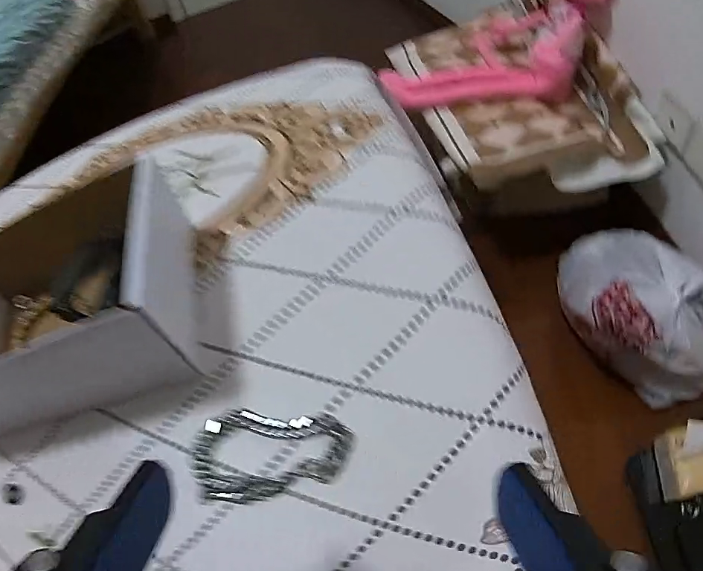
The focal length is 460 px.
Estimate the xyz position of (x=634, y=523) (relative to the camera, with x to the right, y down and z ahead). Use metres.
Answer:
(0.409, 0.320, 0.495)

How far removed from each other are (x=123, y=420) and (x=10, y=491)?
0.332 ft

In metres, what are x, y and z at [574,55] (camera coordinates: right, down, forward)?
(0.371, -0.396, 0.635)

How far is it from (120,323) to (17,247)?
163mm

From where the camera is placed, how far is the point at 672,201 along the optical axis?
643 millimetres

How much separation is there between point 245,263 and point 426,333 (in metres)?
0.119

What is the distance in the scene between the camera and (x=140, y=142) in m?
0.396

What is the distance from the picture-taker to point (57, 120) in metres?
1.582

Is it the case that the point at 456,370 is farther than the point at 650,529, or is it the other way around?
the point at 650,529

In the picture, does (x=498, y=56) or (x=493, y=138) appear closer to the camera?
(x=493, y=138)

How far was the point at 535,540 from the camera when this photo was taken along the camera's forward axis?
81 mm

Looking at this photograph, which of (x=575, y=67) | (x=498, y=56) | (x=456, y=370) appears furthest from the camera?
(x=498, y=56)

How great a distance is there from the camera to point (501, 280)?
30.17 inches

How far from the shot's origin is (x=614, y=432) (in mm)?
579

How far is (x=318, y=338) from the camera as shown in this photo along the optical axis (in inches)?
9.33

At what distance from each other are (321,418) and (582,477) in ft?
1.733

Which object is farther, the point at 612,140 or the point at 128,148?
the point at 612,140

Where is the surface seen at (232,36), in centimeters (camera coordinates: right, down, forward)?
(-47.8, -105.8, 167.9)

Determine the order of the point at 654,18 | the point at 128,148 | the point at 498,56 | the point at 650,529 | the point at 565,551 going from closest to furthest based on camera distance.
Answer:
the point at 565,551 < the point at 128,148 < the point at 650,529 < the point at 654,18 < the point at 498,56

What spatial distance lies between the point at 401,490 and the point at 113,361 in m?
0.149

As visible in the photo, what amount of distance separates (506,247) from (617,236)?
214mm

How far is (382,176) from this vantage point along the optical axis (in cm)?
30.2

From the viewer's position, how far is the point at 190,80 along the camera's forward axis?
1478 mm
